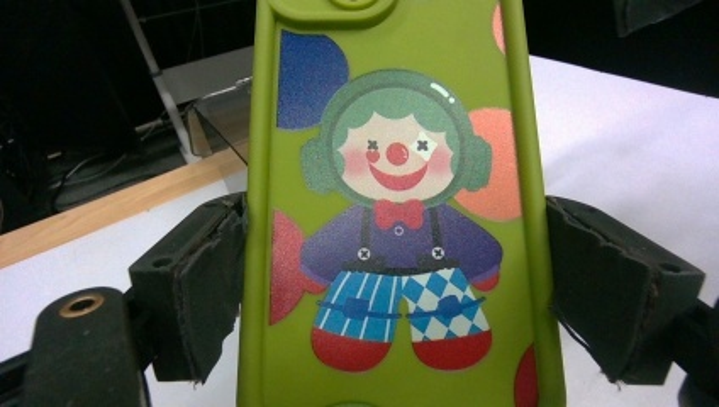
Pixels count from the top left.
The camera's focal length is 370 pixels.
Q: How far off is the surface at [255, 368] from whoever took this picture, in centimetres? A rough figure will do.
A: 8 cm.
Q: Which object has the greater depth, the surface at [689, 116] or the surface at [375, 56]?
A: The surface at [689, 116].
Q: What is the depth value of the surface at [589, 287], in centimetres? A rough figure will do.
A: 7 cm.
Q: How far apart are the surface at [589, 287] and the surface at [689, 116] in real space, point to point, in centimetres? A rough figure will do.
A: 50 cm.
